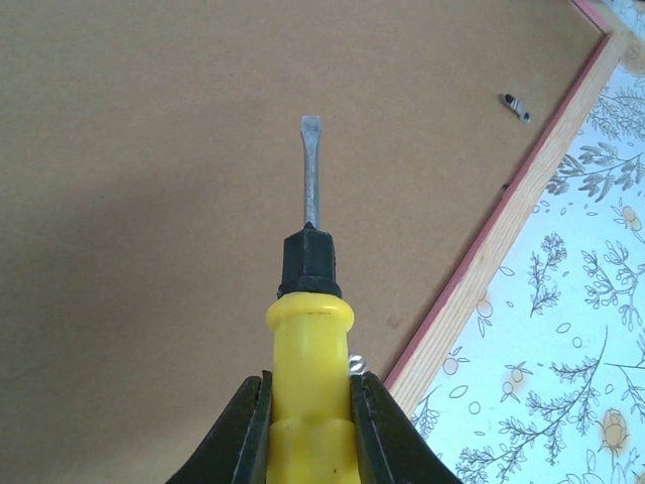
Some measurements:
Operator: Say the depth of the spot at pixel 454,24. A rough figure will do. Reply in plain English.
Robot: Looking through the camera, the spot at pixel 454,24 is about 10in away.
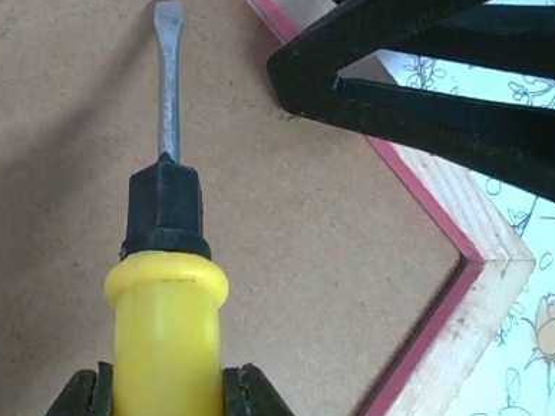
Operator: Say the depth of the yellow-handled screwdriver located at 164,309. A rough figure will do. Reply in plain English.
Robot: Looking through the camera, the yellow-handled screwdriver located at 164,309 is about 3in away.
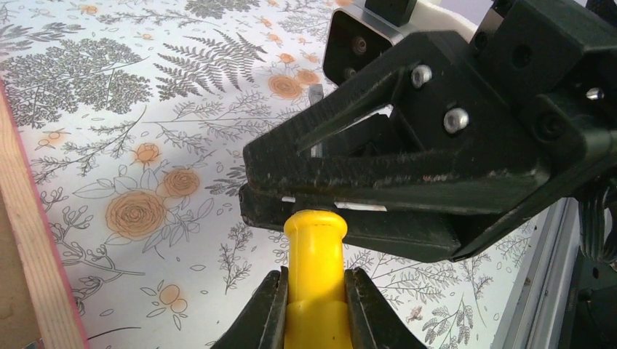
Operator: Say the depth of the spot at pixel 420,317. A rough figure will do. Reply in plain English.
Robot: Looking through the camera, the spot at pixel 420,317 is about 10in away.
